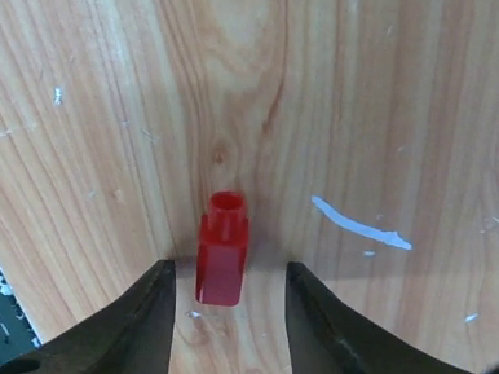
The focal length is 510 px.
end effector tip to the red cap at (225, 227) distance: 2.5 cm.
